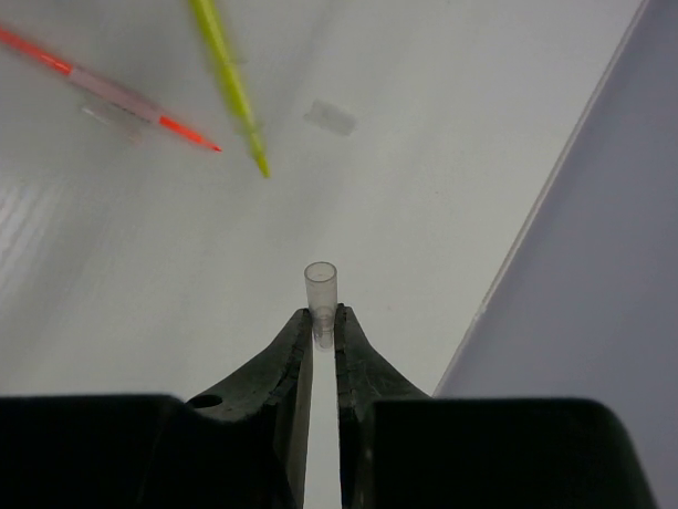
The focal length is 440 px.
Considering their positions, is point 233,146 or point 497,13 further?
point 497,13

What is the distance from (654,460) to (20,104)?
63.3 centimetres

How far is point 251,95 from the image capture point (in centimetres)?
29.0

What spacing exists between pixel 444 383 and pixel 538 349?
14.0 centimetres

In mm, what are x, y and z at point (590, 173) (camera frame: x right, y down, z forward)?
(357, -115, 616)

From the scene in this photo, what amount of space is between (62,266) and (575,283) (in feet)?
1.898

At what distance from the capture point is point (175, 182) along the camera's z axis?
0.911ft

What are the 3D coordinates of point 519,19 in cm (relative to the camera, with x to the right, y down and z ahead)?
(18.2, -23.8, 44.0)

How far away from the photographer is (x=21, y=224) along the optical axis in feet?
0.764

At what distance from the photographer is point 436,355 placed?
0.577 metres

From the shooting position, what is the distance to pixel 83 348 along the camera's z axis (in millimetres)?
277

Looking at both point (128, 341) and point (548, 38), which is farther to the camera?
point (548, 38)

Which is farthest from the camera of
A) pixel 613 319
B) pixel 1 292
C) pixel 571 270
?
pixel 571 270

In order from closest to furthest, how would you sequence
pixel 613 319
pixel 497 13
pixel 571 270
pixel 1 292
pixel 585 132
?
pixel 1 292 → pixel 497 13 → pixel 613 319 → pixel 571 270 → pixel 585 132

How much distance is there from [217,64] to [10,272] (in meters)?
0.168

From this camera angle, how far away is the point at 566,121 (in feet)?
1.918

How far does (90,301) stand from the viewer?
0.269 m

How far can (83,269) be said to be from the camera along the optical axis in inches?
10.27

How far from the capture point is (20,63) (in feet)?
0.691

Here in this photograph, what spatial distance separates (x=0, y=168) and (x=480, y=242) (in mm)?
480

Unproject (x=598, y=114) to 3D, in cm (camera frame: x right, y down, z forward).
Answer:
(37.9, -20.4, 63.2)

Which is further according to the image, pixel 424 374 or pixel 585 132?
pixel 585 132

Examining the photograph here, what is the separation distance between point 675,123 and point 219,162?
1.959ft
